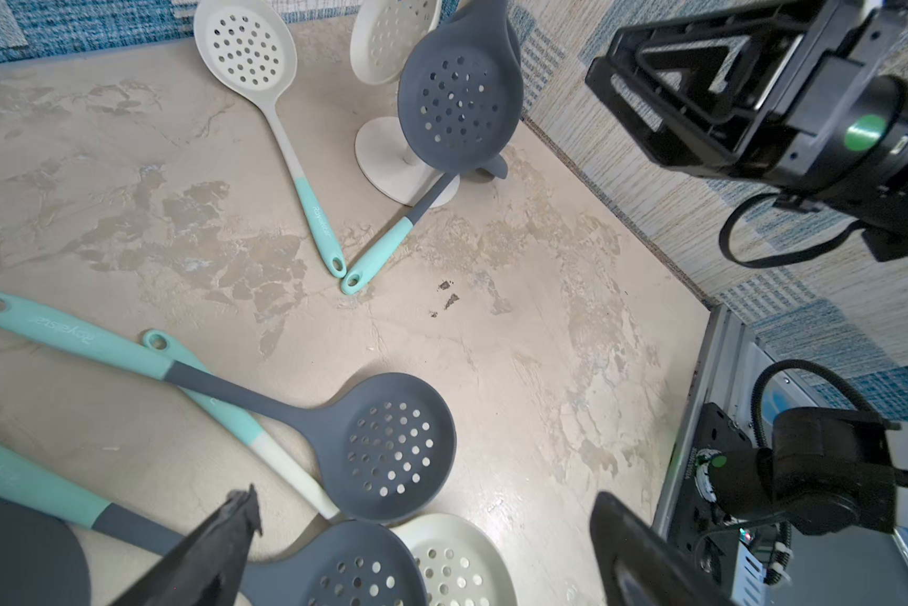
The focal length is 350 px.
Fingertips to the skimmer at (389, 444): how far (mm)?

191 mm

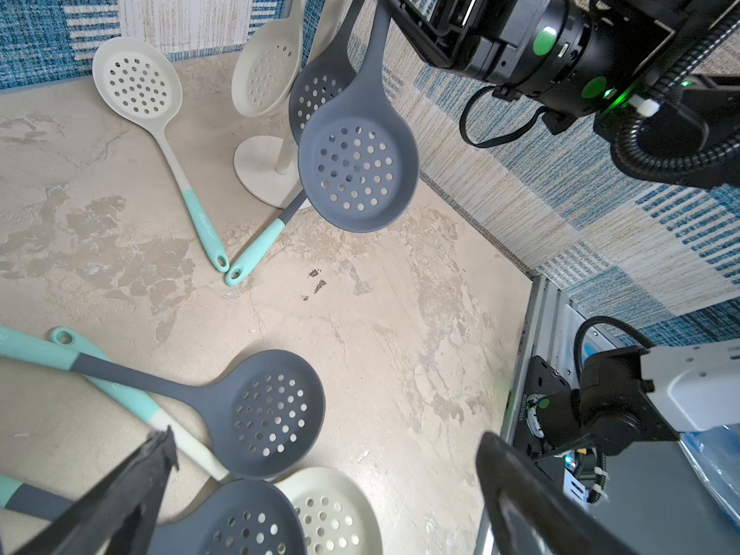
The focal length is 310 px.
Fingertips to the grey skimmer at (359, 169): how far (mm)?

211 mm

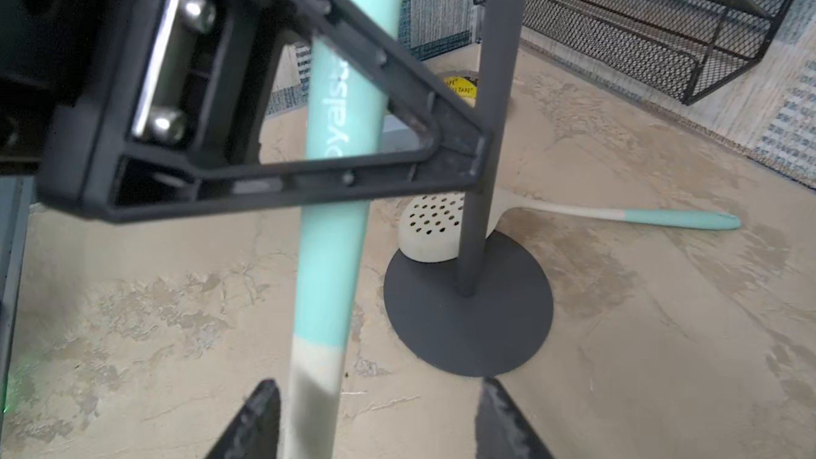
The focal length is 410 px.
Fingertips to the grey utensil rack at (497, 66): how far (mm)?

174 mm

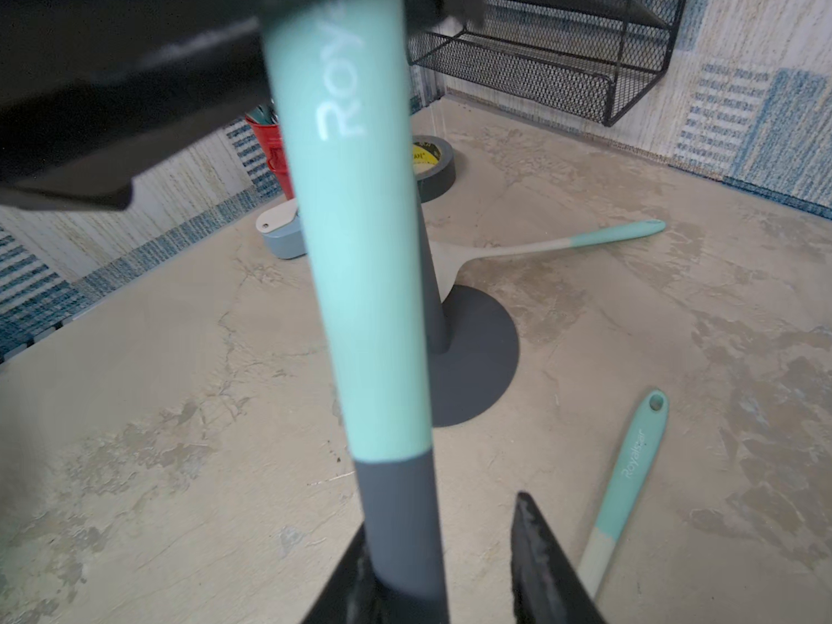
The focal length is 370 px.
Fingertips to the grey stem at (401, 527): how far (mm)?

38 mm

